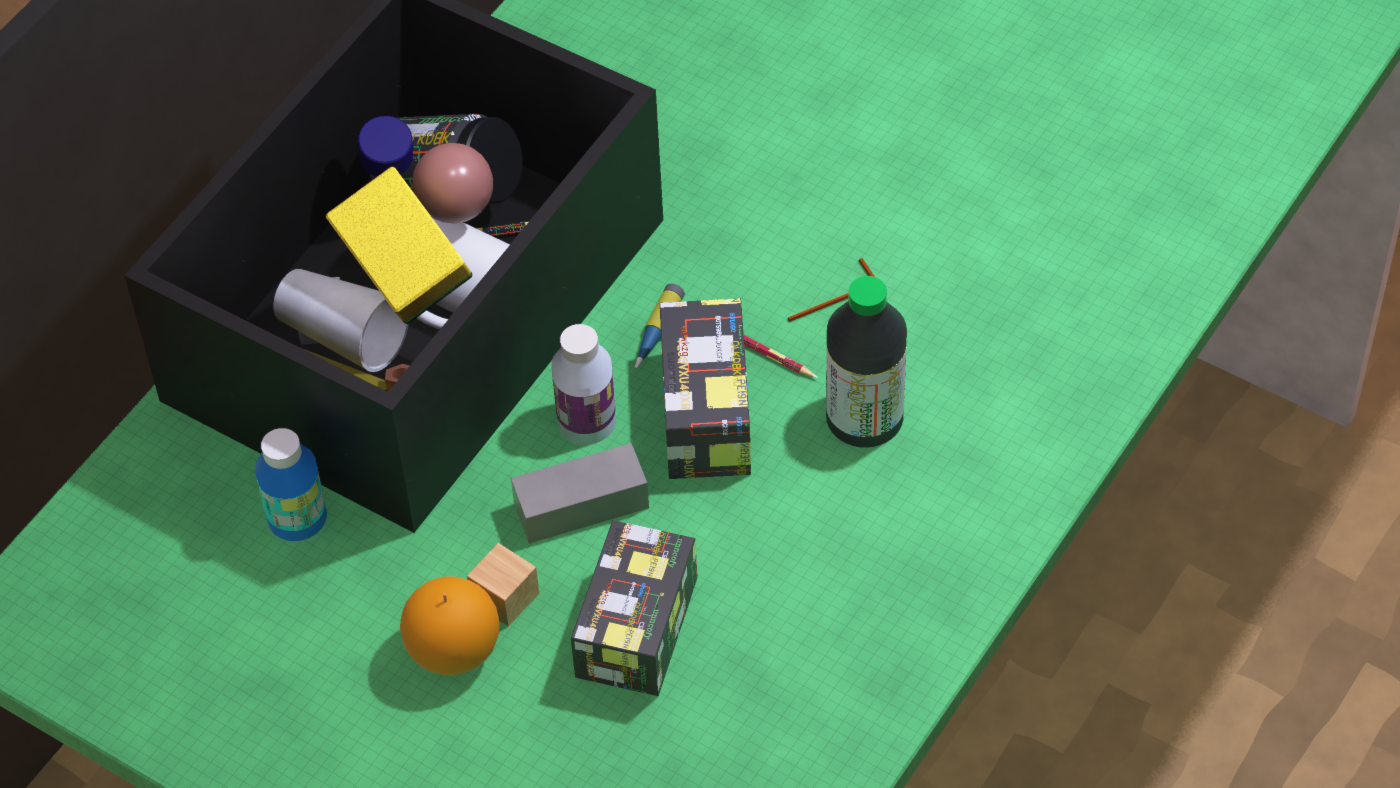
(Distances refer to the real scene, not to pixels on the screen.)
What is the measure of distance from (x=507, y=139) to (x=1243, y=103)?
65.9 cm

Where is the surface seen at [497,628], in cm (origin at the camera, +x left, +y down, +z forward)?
(15.7, 18.2, 247.4)

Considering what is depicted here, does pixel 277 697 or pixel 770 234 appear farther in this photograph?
pixel 770 234

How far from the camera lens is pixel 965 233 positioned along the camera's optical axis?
2.747 meters

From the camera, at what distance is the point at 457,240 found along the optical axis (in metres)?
2.661

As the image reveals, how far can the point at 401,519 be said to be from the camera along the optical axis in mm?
2573

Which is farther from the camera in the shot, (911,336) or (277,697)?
(911,336)

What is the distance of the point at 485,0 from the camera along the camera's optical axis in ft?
10.992

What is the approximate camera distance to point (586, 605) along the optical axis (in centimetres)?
246.2

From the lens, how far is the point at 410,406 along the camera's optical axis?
8.097 feet

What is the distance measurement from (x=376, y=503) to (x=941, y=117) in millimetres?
633

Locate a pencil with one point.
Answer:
(777, 357)

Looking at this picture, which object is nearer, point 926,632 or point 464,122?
point 926,632

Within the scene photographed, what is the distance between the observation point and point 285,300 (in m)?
2.619

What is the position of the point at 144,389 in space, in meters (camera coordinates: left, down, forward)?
(0.539, -0.004, 3.085)

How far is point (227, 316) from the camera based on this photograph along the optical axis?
2500 millimetres

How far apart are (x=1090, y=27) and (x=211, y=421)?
874mm

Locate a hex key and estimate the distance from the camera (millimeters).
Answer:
(830, 301), 2702 millimeters

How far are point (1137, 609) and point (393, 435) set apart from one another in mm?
1111
